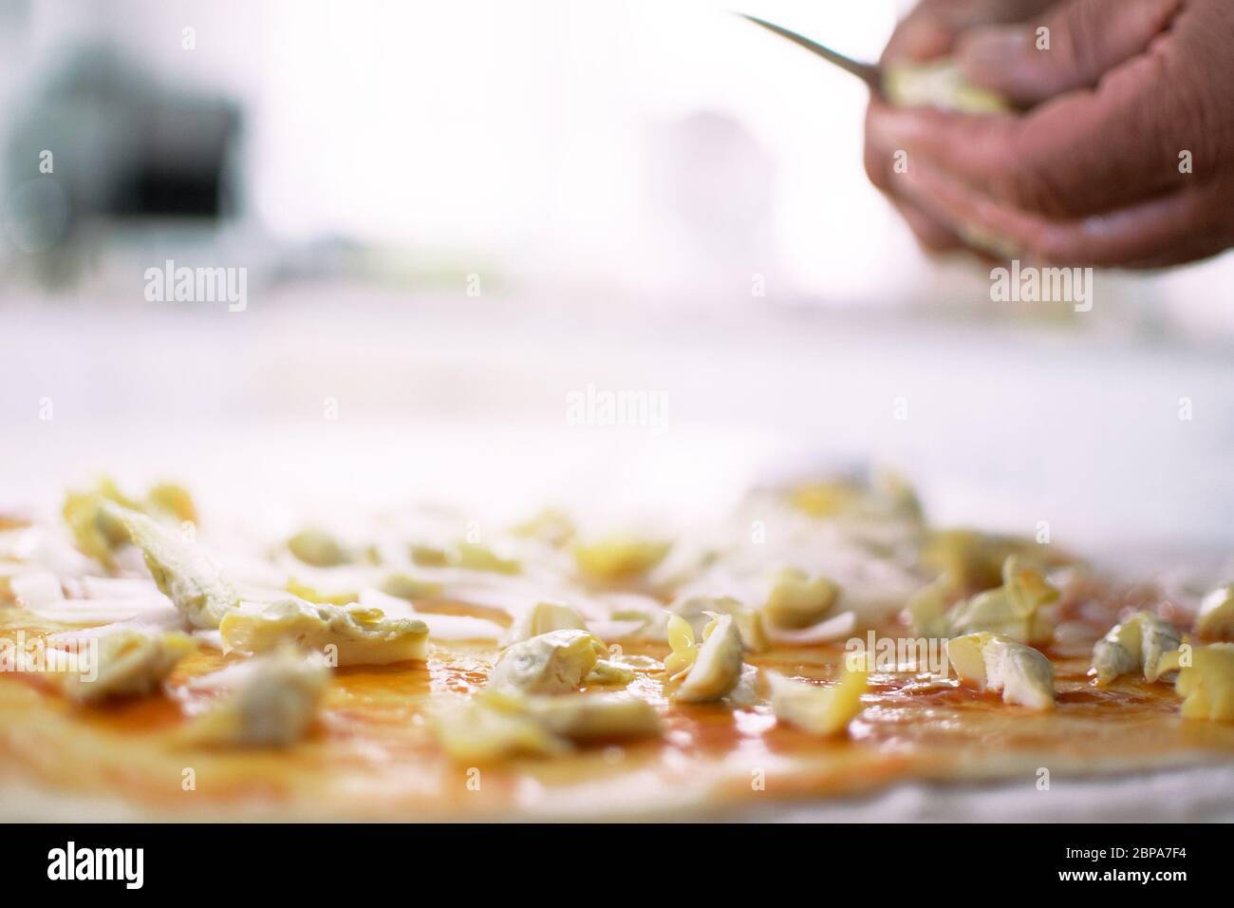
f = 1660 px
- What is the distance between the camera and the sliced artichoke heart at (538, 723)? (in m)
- 0.317 meters
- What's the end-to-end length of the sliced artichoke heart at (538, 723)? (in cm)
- 4.2 centimeters
